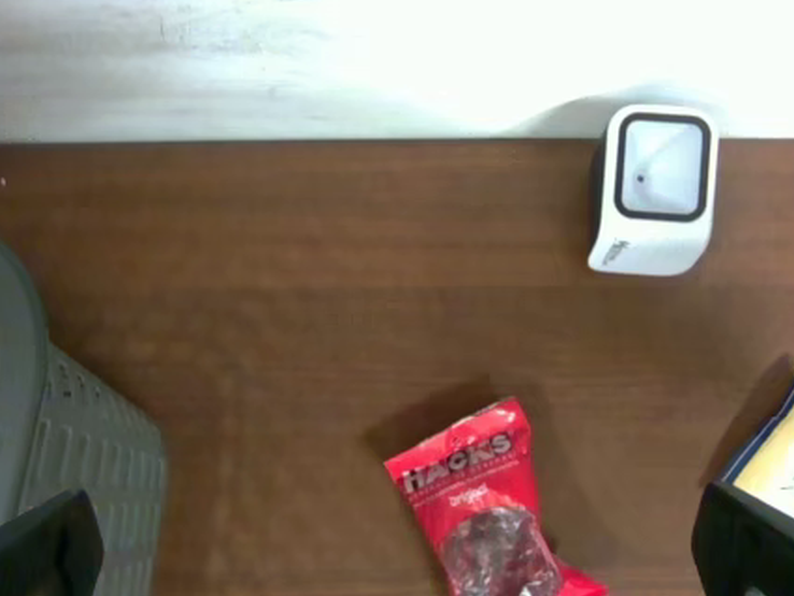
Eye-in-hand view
> depth from camera for the red packet
Around 461 mm.
> Check whether the red packet lies right of the TCP. Yes or no?
Yes.
